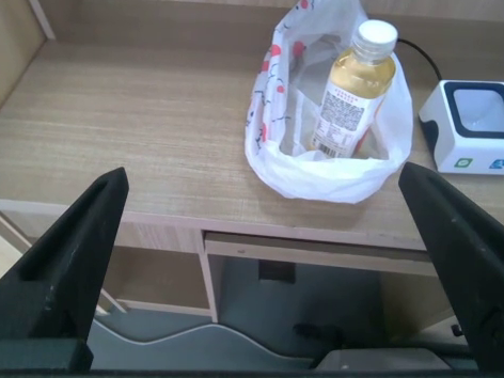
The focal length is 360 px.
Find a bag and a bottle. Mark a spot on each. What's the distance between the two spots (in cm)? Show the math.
Bag: pixel (306, 175), depth ≈ 36.1 cm
Bottle: pixel (363, 68), depth ≈ 34.4 cm
Difference across the image ≈ 11.6 cm
Depth difference = 36.1 - 34.4 = 1.7 cm
Total distance = √(difference across the image² + depth difference²) = √(11.6² + 1.7²) = 11.7 cm
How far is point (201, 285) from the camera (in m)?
0.94
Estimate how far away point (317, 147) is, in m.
0.45
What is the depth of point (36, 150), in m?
0.46
